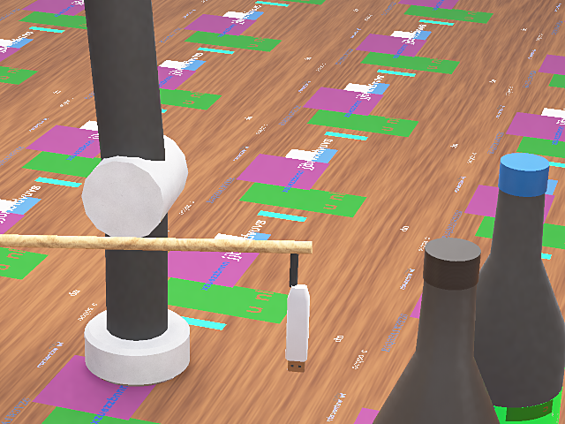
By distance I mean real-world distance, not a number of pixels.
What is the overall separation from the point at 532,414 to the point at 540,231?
0.12 metres

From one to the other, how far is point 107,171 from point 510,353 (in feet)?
1.30

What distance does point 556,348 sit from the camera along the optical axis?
968mm

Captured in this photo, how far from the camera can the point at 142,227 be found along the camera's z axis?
1.22 meters

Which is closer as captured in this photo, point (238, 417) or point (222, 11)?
point (238, 417)

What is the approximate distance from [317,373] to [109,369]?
6.91 inches

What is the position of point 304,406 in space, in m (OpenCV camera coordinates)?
(0.018, 0.158, 1.258)

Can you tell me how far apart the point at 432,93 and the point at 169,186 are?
822 millimetres

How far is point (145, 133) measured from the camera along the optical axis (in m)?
1.21

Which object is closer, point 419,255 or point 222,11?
point 419,255

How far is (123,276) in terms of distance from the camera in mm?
1258

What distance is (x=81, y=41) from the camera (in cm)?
215.0

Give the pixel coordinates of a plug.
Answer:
(297,328)

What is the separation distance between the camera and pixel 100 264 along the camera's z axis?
1493mm

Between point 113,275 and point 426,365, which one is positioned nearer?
point 426,365

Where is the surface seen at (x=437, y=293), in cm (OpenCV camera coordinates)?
(8.2, 4.3, 82.3)

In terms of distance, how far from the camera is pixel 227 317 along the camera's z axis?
1399 millimetres

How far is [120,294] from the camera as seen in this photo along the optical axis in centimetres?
126.6
